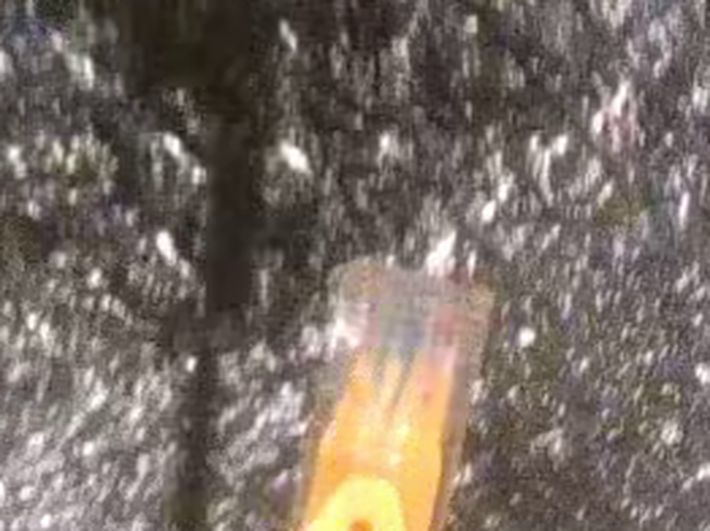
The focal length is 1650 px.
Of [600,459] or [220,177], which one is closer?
[220,177]

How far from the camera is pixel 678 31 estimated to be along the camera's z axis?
0.201m

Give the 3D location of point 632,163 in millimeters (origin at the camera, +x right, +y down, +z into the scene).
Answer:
(35, -13, 208)

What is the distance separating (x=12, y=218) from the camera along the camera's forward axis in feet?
0.628

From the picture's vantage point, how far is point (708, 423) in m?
0.230

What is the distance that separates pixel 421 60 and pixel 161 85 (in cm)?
3.1

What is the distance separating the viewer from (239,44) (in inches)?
7.51

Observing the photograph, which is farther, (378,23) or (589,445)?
(589,445)

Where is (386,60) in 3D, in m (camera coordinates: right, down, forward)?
(0.004, -0.024, 0.196)

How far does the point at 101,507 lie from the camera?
212mm

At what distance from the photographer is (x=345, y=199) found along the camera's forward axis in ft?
0.664

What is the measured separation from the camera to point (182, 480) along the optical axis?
0.700 feet

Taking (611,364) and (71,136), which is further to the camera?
(611,364)

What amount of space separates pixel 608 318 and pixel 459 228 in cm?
2.6

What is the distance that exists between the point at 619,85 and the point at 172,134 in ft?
0.181

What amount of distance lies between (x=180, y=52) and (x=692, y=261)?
7.4 cm

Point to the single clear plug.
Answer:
(410, 340)

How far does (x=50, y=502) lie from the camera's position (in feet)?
0.689
